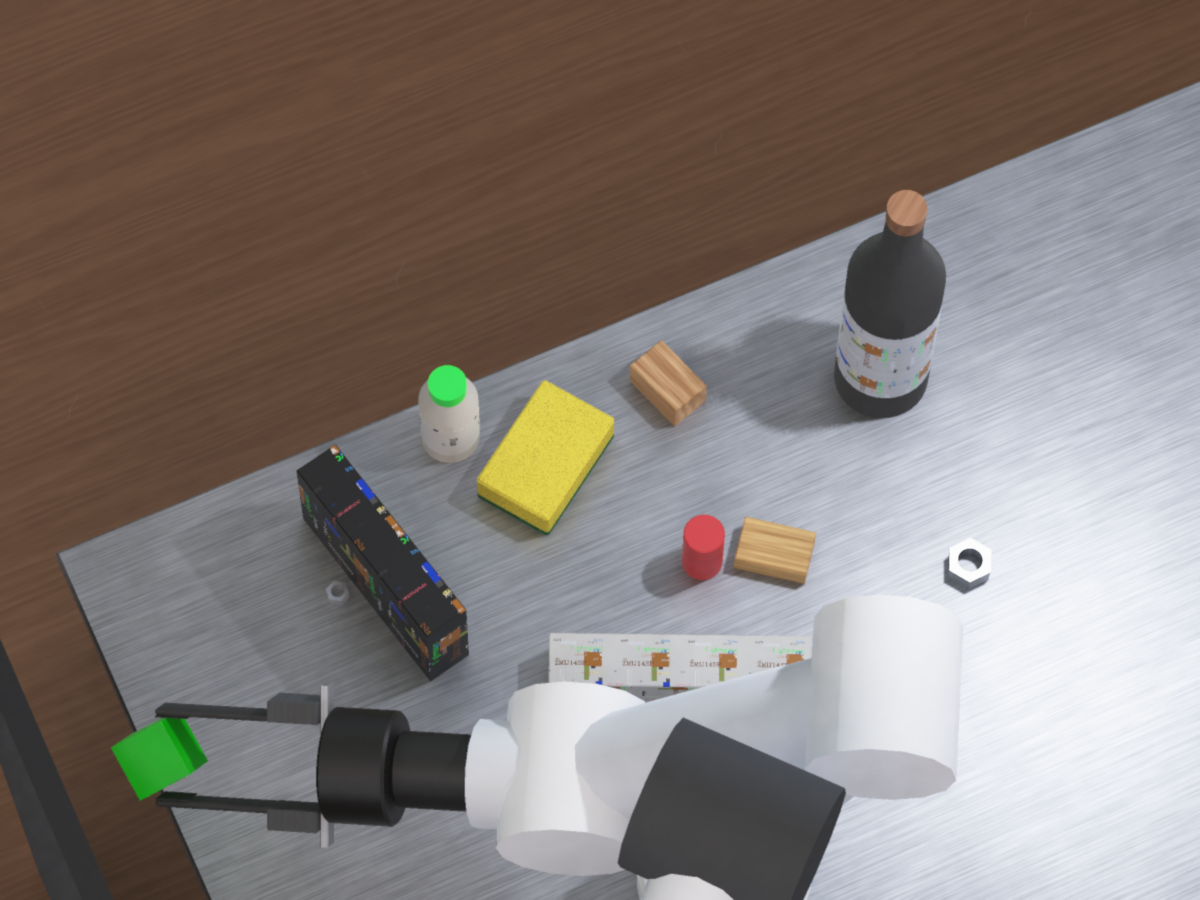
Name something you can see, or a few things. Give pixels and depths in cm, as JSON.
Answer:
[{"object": "box", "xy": [383, 563], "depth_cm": 341.5}]

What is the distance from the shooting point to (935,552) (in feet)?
11.575

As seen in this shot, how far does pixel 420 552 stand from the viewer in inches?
134.60

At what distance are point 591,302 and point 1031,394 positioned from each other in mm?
903

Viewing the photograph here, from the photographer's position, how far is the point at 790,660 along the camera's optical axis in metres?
3.452

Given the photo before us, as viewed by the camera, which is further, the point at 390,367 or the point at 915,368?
the point at 390,367

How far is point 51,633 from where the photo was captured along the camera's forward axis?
4265 millimetres

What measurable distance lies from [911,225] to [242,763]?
66.8 cm

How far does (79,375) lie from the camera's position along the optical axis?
437.2 cm

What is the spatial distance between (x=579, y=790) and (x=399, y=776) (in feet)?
0.458

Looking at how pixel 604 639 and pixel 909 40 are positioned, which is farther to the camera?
pixel 909 40

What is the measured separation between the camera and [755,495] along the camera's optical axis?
3.546 metres

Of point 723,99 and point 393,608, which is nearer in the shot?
point 393,608

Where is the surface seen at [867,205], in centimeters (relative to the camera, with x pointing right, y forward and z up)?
(26.7, 445.2, 24.4)

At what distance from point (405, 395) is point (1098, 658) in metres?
1.070

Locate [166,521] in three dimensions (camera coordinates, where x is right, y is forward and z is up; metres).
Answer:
(-0.343, 3.534, -0.057)

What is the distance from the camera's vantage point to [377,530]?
3.425m

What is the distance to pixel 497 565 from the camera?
352.1 cm
